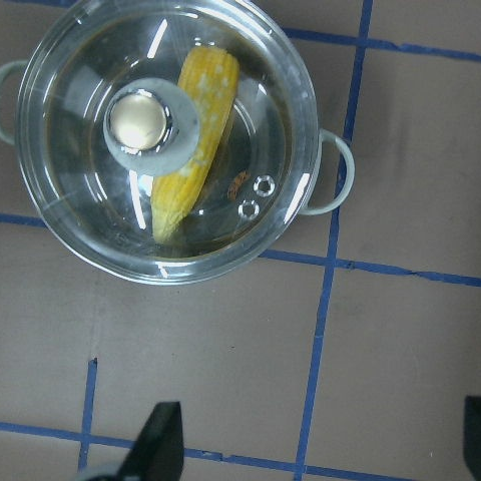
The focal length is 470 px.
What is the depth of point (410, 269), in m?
0.509
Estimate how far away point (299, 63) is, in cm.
36.9
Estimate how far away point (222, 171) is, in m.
0.467
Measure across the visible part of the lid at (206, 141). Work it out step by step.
Actual size ~ 23.9 cm
Edges: (17, 141), (317, 141)
Apparent size = 317 - 17 = 300 px
